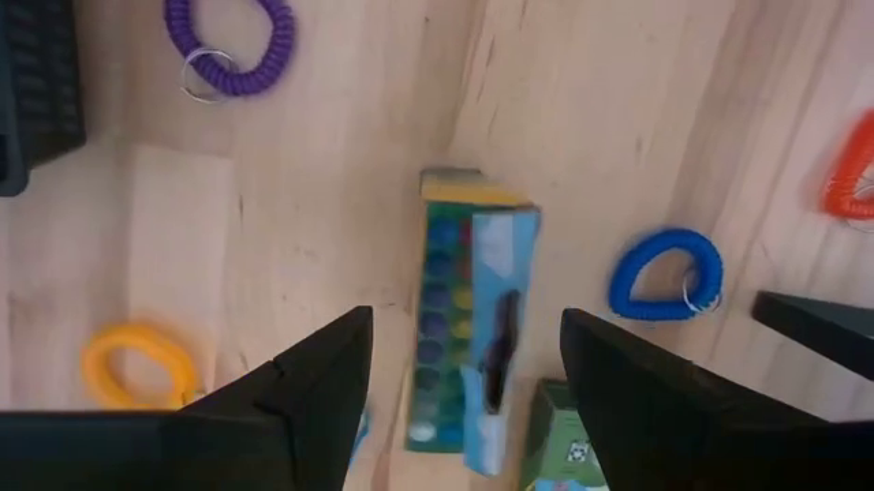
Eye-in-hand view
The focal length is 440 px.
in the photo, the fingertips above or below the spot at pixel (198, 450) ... above
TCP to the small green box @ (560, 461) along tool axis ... 64 millimetres
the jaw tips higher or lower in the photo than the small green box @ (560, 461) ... higher
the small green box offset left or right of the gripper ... right: 50 millimetres
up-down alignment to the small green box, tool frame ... down: 113 millimetres
